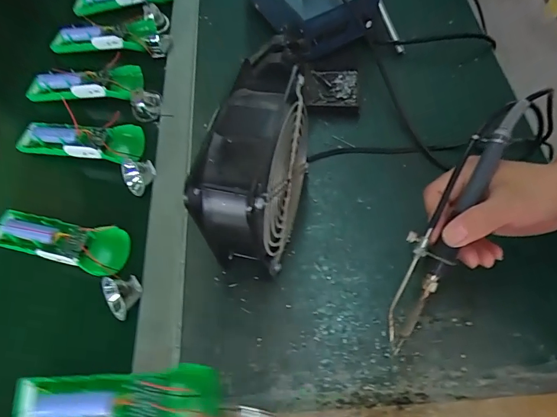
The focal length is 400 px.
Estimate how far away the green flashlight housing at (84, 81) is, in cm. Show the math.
Edge pixels: (30, 85), (144, 82)
Actual size across the view ≈ 14.2 cm
Size in pixels = √((144 - 30)² + (85 - 82)²) = 114 px
Distance = focal length · actual size / size in pixels = 400 · 14.2 / 114 = 49.8 cm
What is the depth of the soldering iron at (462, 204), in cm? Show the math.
Edge pixels: (515, 102), (396, 354)
Actual size across the view ≈ 21.5 cm
Size in pixels = √((515 - 396)² + (354 - 102)²) = 279 px
Distance = focal length · actual size / size in pixels = 400 · 21.5 / 279 = 30.8 cm
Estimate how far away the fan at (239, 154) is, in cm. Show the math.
Edge pixels: (281, 35), (224, 266)
Actual size across the view ≈ 21.3 cm
Size in pixels = √((281 - 224)² + (266 - 35)²) = 238 px
Distance = focal length · actual size / size in pixels = 400 · 21.3 / 238 = 35.8 cm
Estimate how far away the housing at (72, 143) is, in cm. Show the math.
Edge pixels: (16, 142), (145, 144)
Actual size across the view ≈ 14.7 cm
Size in pixels = √((145 - 16)² + (144 - 142)²) = 129 px
Distance = focal length · actual size / size in pixels = 400 · 14.7 / 129 = 45.6 cm
